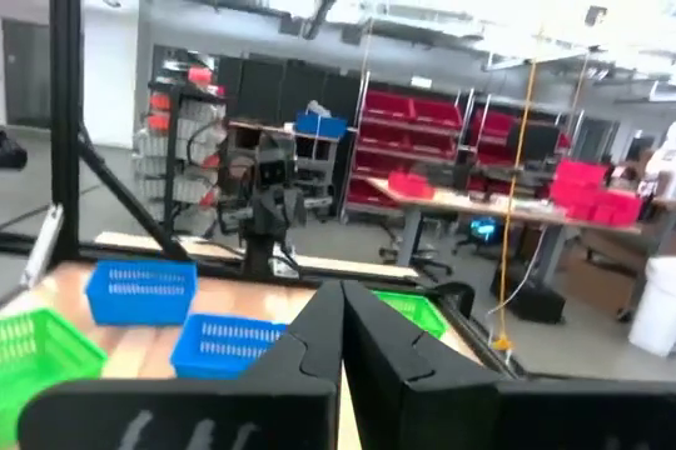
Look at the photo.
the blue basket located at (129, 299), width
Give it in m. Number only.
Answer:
0.142
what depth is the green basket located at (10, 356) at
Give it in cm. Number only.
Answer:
45.4
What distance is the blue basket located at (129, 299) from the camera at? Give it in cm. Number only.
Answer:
55.7
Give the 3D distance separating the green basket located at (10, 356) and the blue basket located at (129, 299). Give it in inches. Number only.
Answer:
5.8
